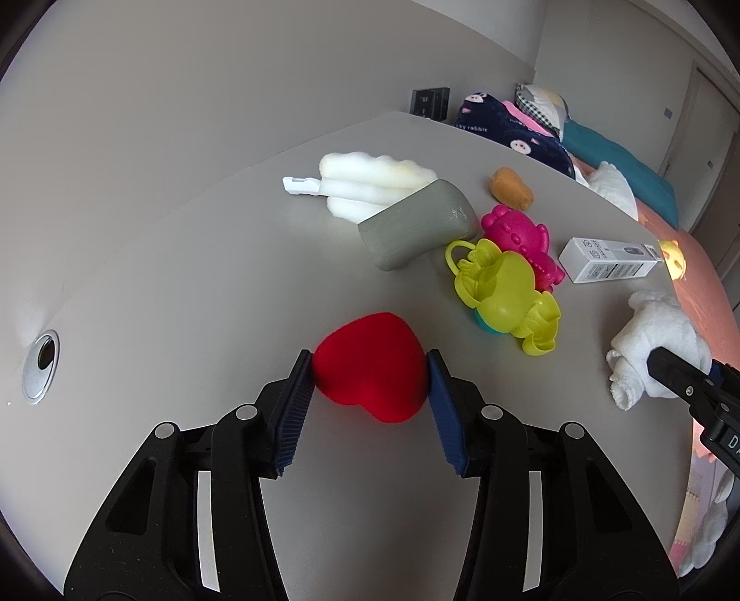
Ranking the spot at x=212, y=418 and the spot at x=459, y=442 by depth, the farther comes out as the spot at x=212, y=418.
The range from the camera to the spot at x=219, y=71 is 160 mm.
Measured from the camera, the spot at x=312, y=319 is 146 mm away.
When the spot at x=527, y=114 and the spot at x=402, y=244 are compared by camera distance, the farther is the spot at x=527, y=114.
The camera sees the spot at x=478, y=328 at a depth of 149 mm.
A straight line from the spot at x=402, y=244 to the spot at x=459, y=442 would be 102 mm long.
